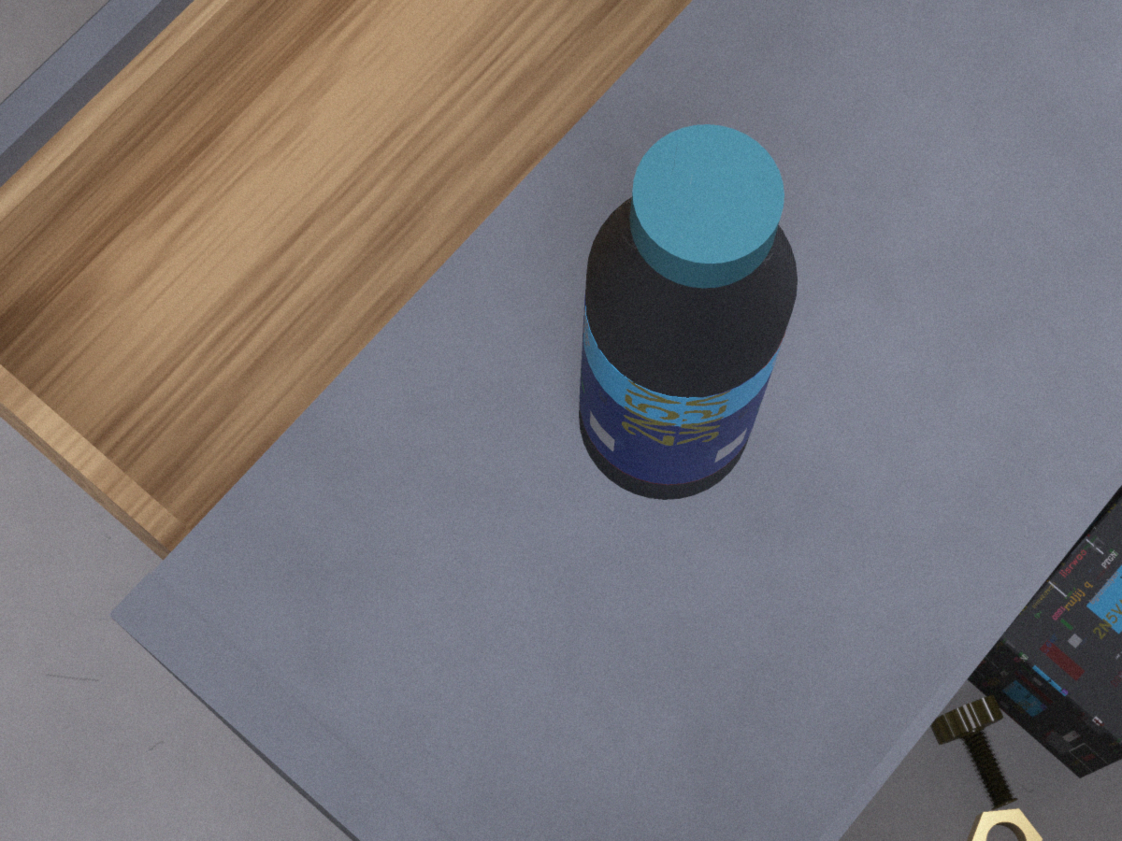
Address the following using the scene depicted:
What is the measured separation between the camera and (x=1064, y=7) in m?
0.554

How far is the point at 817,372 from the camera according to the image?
520 millimetres

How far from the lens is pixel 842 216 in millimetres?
534

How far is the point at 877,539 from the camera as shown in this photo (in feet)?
1.659

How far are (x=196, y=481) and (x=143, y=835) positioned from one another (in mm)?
240

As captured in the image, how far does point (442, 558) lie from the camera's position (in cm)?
50.3

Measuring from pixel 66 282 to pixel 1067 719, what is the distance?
414 millimetres

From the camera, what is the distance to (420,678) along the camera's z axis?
49.3 cm

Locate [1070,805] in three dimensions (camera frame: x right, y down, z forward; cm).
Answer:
(21.1, 16.0, 79.2)

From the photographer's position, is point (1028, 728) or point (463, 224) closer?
point (463, 224)

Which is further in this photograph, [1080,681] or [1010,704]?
[1010,704]

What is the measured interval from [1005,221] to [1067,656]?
259 millimetres

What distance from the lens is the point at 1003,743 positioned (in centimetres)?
80.0

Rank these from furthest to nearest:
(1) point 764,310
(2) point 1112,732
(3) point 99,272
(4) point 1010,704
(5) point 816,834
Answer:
(4) point 1010,704 > (2) point 1112,732 > (3) point 99,272 > (5) point 816,834 > (1) point 764,310

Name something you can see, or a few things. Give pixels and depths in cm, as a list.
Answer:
- bottle [684, 313]: 39.6 cm

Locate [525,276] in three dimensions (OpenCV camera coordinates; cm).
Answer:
(-1.0, -4.0, 52.7)

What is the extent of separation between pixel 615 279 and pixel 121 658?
0.468 meters

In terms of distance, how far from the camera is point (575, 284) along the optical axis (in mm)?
527
